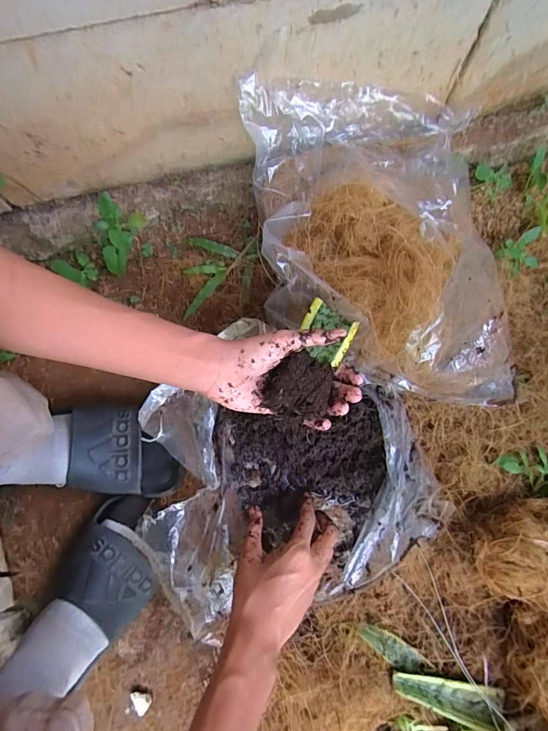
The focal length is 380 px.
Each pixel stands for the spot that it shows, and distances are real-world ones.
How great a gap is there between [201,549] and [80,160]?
499 mm

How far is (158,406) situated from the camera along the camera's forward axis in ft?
1.672

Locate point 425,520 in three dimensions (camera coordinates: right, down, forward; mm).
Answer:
(185, 189, 467)

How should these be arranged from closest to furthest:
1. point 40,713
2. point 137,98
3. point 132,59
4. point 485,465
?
point 40,713 → point 132,59 → point 137,98 → point 485,465

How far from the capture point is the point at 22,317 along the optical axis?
299 mm

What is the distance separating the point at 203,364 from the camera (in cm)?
36.0

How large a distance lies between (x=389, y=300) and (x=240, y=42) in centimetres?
29.3

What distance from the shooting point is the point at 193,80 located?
1.308 ft

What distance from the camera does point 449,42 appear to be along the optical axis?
0.420 metres

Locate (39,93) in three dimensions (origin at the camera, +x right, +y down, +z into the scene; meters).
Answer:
(-0.238, -0.276, 0.388)

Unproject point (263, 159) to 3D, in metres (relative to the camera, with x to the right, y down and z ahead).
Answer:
(-0.012, -0.248, 0.461)

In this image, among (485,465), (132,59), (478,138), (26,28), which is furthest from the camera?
(478,138)

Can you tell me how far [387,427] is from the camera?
471mm

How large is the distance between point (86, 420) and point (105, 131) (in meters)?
0.346

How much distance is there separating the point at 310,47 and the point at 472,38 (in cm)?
18.7

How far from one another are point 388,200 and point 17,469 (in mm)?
507

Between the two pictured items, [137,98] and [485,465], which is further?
[485,465]

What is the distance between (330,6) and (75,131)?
0.984 feet

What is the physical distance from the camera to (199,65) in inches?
15.17

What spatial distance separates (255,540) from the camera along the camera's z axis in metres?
0.442

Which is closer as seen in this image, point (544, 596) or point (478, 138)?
point (544, 596)

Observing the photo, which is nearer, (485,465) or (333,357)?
(333,357)

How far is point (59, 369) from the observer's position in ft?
1.830
